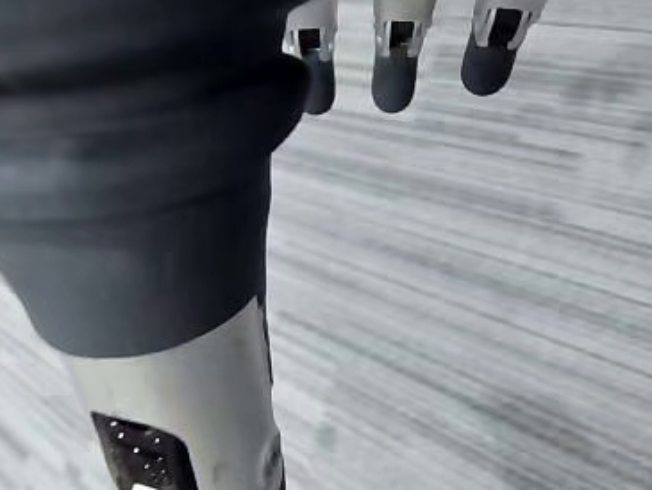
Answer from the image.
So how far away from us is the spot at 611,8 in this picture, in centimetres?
56.1 centimetres
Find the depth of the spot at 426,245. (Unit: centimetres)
64.4 centimetres
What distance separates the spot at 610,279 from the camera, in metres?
0.546 metres
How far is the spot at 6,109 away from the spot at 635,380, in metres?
0.597 metres
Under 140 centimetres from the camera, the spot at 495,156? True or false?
True
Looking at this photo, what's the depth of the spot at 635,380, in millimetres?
530 millimetres
